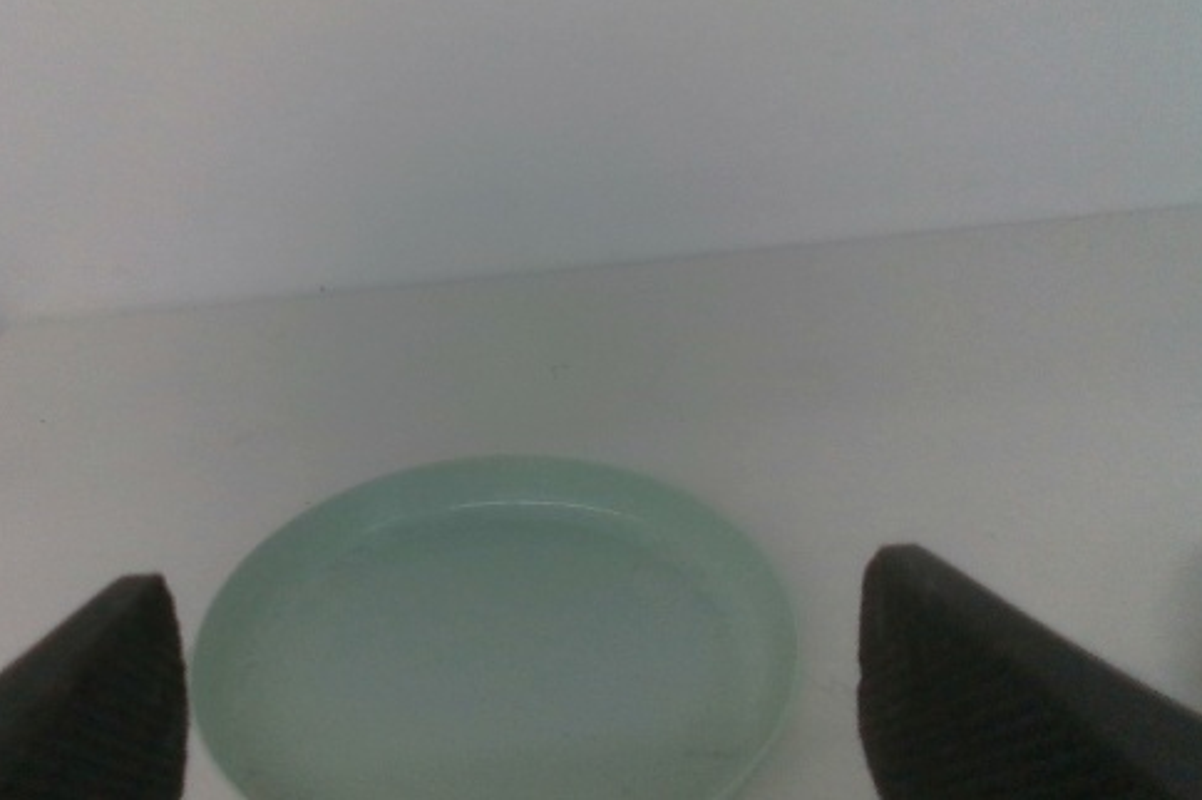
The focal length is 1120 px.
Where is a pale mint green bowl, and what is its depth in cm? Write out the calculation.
Position in the image: (502, 634)
Endpoints: (202, 628), (793, 628)
Span in pixels = 793 - 202 = 591 px
Actual span: about 18.7 cm
Distance = focal length * actual span / span in pixels = 1120 * 18.7 / 591 = 35.4 cm
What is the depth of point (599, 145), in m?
0.63
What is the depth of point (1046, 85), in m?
0.64
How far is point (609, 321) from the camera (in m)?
0.60
